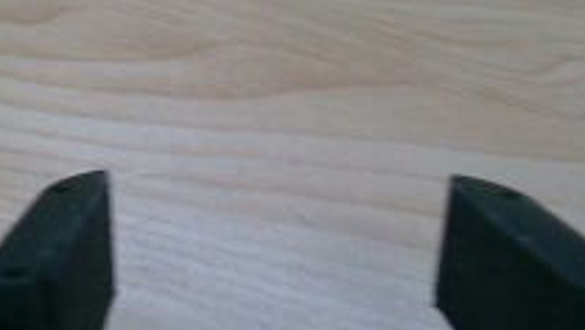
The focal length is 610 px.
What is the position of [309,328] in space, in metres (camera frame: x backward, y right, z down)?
(-0.131, 0.003, 0.036)

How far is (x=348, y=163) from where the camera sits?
0.16m

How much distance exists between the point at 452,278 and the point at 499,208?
0.01 meters

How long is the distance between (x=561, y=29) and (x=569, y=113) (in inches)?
1.40

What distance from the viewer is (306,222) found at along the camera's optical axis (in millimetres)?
148

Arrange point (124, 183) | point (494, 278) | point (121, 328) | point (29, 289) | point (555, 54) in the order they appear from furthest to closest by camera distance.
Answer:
point (555, 54) > point (124, 183) > point (121, 328) > point (494, 278) > point (29, 289)

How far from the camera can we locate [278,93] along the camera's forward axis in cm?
17.5

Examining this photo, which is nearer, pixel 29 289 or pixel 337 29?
pixel 29 289

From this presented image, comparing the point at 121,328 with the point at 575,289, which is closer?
the point at 575,289

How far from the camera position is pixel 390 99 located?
0.575ft

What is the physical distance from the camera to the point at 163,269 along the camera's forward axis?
5.45 inches

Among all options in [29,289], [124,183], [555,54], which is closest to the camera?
[29,289]

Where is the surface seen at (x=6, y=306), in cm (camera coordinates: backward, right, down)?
(-6.3, -3.2, 1.6)

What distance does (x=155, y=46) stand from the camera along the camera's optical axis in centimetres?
18.6

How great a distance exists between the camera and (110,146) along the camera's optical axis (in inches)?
6.32

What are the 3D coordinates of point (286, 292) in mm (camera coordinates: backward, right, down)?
(-137, -2, 29)

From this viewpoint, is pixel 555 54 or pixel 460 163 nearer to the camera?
pixel 460 163

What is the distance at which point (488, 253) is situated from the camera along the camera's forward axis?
0.09 metres

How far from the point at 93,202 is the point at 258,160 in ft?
0.25

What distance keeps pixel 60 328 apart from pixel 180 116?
0.349ft

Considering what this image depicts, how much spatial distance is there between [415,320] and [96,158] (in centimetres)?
9.0

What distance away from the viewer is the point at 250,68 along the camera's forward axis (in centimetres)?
18.1

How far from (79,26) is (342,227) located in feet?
0.36
